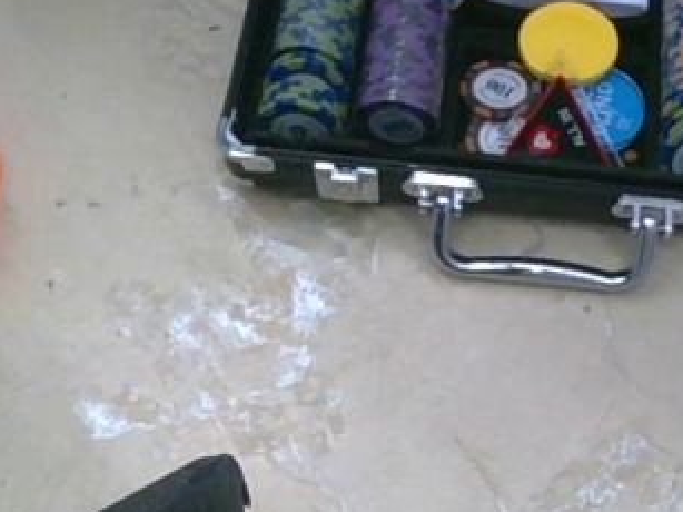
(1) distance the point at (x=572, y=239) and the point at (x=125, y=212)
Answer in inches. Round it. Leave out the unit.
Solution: 8
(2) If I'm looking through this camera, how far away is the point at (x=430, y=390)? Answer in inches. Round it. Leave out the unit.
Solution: 17
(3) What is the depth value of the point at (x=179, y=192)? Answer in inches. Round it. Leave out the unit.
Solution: 19
